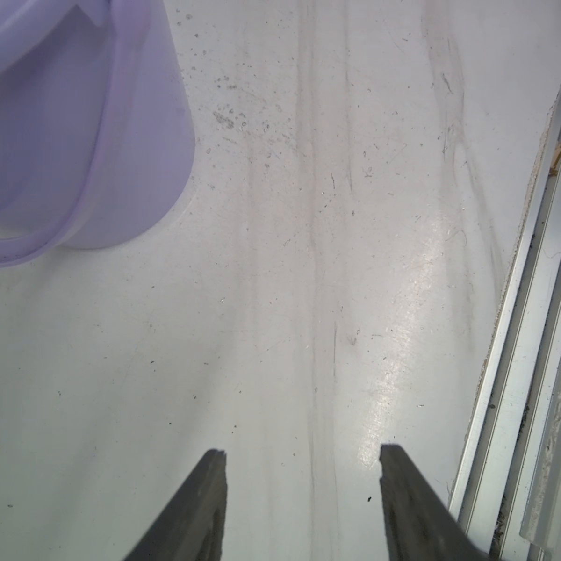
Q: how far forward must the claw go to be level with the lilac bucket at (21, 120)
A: 0.057m.
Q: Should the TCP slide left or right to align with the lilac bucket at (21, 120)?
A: Left.
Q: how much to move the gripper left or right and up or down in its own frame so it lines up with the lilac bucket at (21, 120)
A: Left: 0.091m; up: 0.085m.
